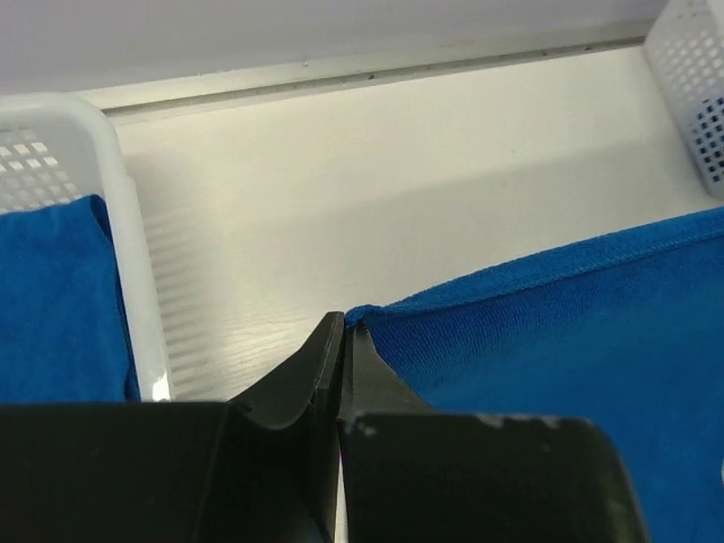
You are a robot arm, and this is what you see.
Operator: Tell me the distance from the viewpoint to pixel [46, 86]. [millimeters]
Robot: 365 millimeters.
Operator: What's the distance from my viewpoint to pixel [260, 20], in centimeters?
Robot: 35.9 centimeters.
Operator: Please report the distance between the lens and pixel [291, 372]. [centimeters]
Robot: 9.4 centimeters.
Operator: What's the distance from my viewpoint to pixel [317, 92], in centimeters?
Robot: 42.4 centimeters.
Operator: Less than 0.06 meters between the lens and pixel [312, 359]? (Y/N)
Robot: N.
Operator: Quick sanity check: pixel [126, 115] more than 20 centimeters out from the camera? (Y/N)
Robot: Y.
